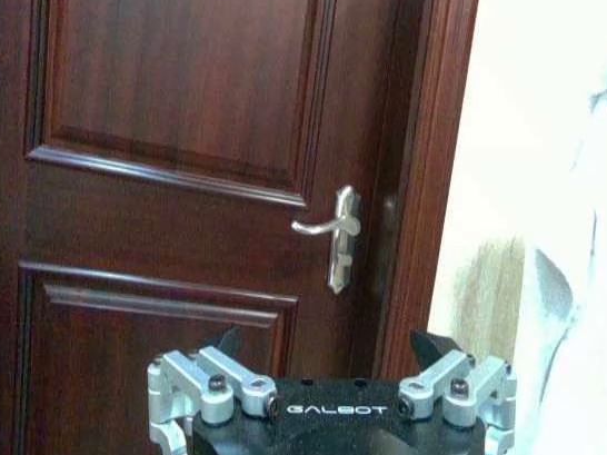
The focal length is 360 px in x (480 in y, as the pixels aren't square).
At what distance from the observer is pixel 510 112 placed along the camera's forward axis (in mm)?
618

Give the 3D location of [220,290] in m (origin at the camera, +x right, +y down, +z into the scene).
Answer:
(-0.154, 0.089, 0.688)

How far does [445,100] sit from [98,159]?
58.2 cm

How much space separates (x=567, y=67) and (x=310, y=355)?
61.6cm

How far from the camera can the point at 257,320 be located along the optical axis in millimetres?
709

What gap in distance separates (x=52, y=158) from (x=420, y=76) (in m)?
0.620

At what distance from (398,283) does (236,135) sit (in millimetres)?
345

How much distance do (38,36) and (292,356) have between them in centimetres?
60.7

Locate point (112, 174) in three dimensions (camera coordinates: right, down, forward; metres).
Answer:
(-0.326, -0.069, 0.625)

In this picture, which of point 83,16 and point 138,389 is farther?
point 138,389

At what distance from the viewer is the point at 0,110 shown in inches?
23.15

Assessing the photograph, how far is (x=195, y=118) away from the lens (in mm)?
638

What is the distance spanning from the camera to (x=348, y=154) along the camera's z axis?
0.690 meters

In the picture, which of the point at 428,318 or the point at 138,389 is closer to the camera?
the point at 428,318

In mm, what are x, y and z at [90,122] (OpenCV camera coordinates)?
(-357, -132, 612)

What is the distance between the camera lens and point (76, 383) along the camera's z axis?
66.9 centimetres

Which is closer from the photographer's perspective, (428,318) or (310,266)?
(428,318)

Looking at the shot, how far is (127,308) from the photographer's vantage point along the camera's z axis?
66.3 centimetres

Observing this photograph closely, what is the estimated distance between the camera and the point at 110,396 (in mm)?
683

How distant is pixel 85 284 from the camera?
2.116 feet

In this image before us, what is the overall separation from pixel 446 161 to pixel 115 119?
0.557 metres
